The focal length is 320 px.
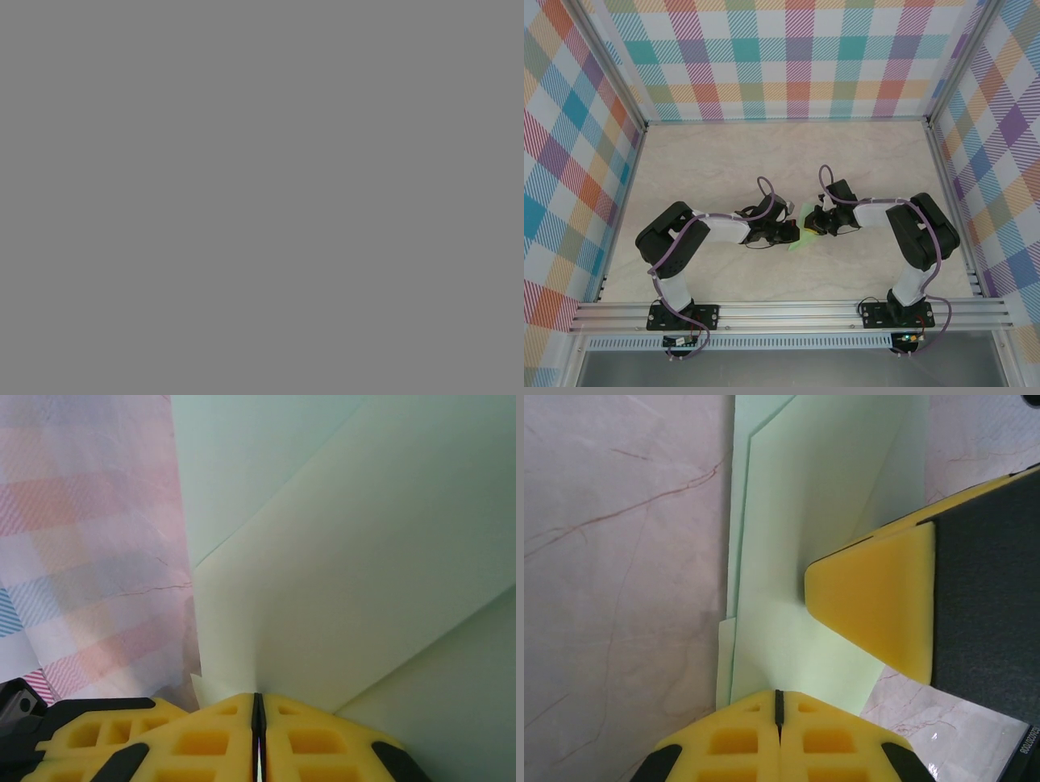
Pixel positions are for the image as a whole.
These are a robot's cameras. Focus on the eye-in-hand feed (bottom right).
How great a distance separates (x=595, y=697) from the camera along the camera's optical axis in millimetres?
65

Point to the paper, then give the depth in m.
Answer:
(815, 516), 0.097 m

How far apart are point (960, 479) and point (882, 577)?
12.1 cm

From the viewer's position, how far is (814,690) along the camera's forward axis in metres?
0.107

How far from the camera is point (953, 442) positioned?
5.76 inches

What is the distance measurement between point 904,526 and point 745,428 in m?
0.046

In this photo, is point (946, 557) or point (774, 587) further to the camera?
point (774, 587)

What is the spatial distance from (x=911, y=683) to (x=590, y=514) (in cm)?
14.6

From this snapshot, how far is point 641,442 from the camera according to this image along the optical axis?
0.064 m

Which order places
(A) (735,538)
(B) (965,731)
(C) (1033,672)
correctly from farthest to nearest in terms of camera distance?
1. (B) (965,731)
2. (A) (735,538)
3. (C) (1033,672)

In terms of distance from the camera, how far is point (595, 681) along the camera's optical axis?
0.064 metres

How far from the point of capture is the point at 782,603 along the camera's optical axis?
0.306 feet

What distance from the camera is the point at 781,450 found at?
3.39 inches

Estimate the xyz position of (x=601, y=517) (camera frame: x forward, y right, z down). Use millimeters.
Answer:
(62, -34, -14)

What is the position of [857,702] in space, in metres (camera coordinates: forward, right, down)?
(0.123, 0.031, 0.044)

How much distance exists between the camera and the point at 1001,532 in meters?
0.053
